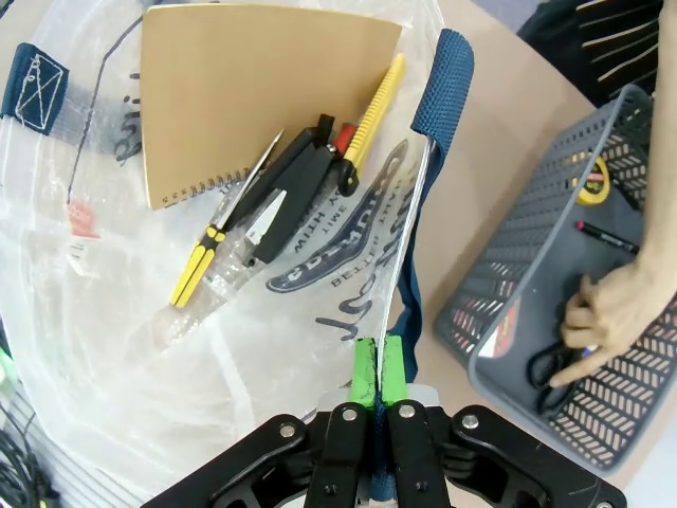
Operator: closest to cam between the brown notebook @ [255, 95] and the spot at pixel [156, 71]?
Robot: The spot at pixel [156, 71]
Operator: If I'm looking through this camera, how far away is the blue strap @ [439, 86]?
Robot: About 11.1cm
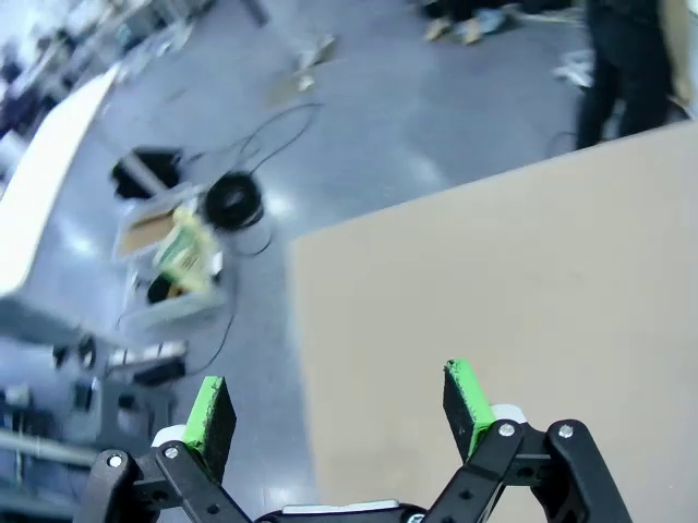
Operator: closest to cam between the spot at pixel [402, 49] and the spot at pixel [248, 55]?
Robot: The spot at pixel [402, 49]
Operator: If I'm looking through this camera, how far away is the spot at pixel [507, 204]?
Robot: About 51.2cm
